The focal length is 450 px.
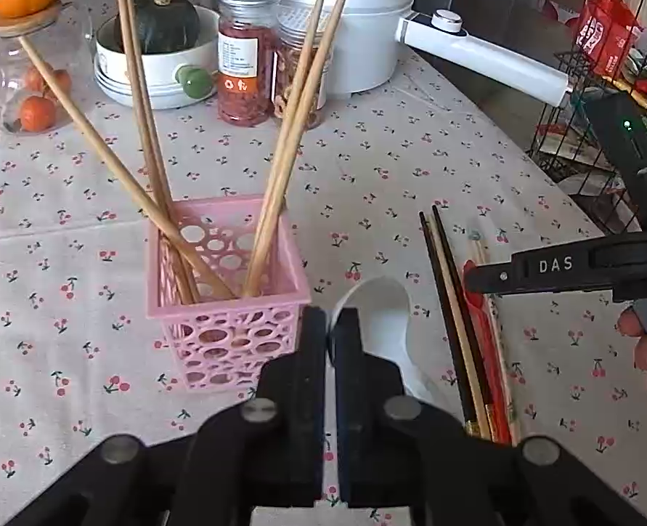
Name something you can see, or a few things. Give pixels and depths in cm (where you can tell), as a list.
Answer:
- white spoon (382,326)
- pink basket (232,312): 21.0 cm

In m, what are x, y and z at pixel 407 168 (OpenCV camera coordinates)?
(0.086, -0.096, 0.443)

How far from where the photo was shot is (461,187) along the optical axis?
43.4 cm

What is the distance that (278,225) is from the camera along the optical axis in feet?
0.804

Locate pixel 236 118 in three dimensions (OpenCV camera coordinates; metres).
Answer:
(-0.093, -0.151, 0.447)

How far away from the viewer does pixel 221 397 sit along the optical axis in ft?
0.898

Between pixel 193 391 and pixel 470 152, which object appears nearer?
pixel 193 391

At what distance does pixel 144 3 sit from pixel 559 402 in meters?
0.543

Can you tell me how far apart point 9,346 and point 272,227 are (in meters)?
0.217

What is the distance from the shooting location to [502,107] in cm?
114.4

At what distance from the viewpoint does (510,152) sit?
0.486 metres

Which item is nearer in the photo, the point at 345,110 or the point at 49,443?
the point at 49,443

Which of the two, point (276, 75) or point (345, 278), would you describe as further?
point (276, 75)

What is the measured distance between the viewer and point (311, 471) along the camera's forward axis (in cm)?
7.5

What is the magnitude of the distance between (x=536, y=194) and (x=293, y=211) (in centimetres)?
26.5

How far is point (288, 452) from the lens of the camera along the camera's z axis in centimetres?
7.8

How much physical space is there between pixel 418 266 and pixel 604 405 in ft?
0.634

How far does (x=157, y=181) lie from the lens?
0.736ft
